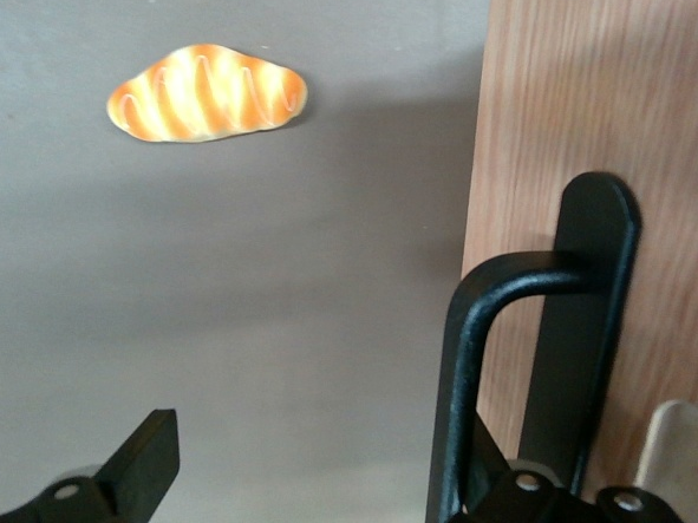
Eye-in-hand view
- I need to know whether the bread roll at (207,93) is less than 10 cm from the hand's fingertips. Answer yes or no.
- No
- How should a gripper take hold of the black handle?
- Close firmly around its bar
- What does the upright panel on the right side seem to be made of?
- Wood, or a wood-look material
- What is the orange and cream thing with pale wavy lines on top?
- It looks like a bread roll, probably a toy one.
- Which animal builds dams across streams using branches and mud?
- Beavers build dams across streams using branches and mud.
